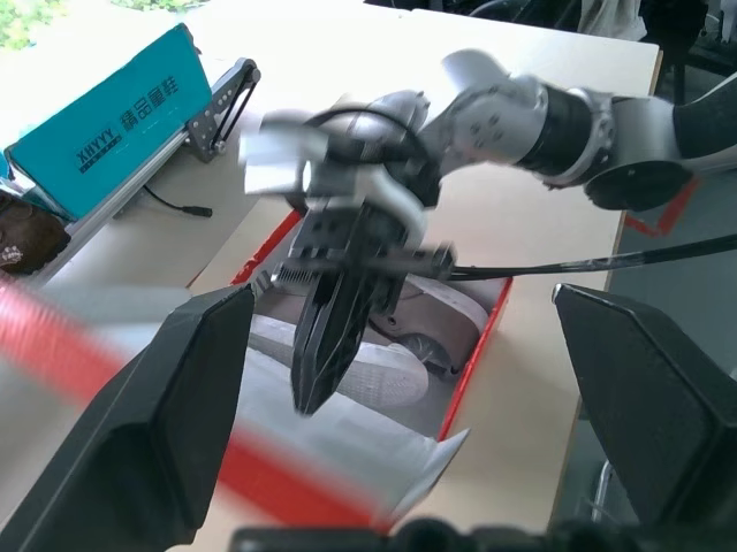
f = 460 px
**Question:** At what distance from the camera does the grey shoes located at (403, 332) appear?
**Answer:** About 0.360 m

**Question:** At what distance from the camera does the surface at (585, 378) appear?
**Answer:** About 0.090 m

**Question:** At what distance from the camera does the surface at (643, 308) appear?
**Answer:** About 0.078 m

